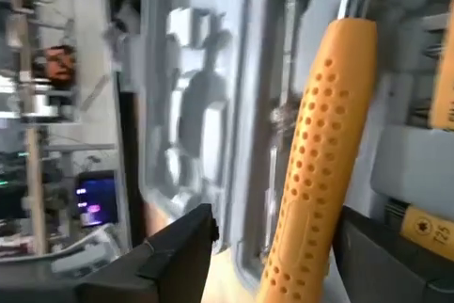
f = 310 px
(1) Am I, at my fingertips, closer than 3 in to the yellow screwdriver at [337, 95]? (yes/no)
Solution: yes
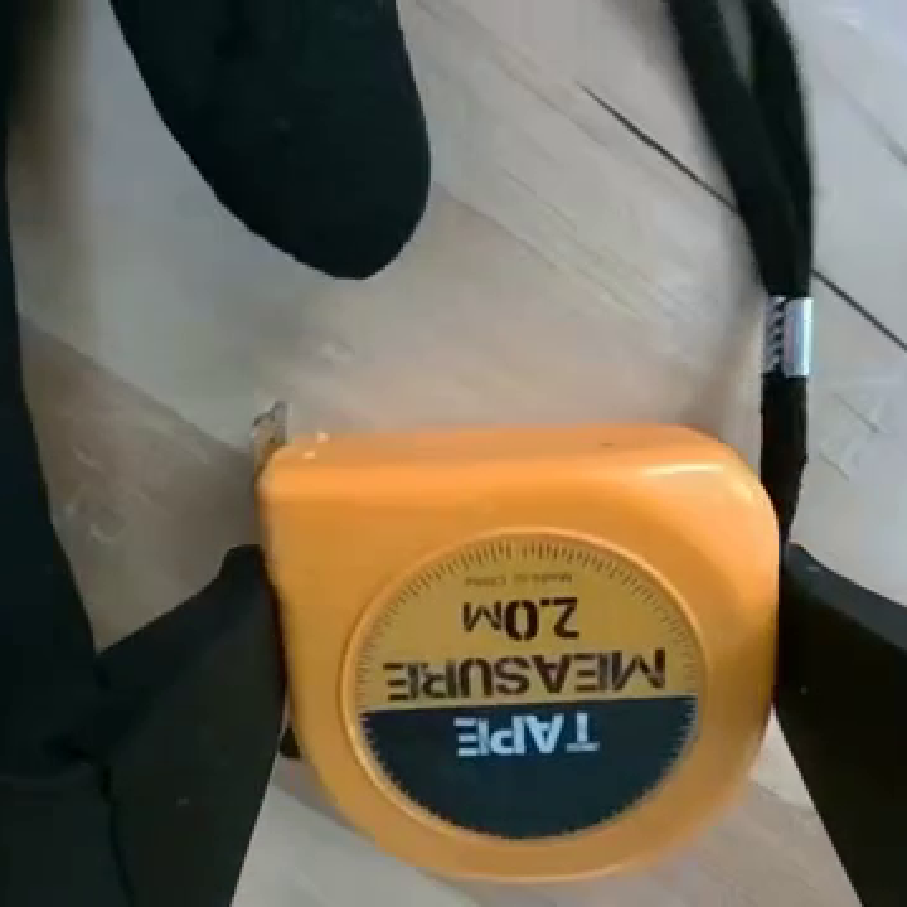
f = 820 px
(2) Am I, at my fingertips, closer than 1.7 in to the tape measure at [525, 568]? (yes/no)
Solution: yes
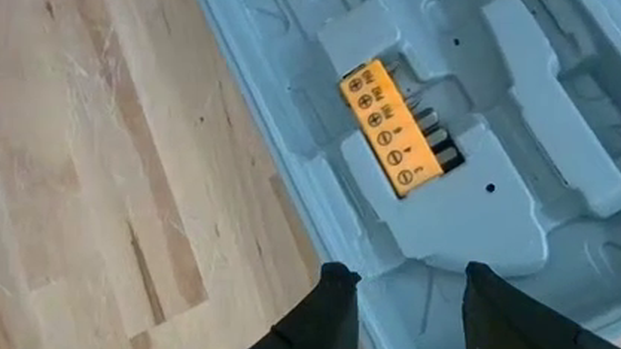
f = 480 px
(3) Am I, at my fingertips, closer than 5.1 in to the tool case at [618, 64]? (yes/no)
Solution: yes
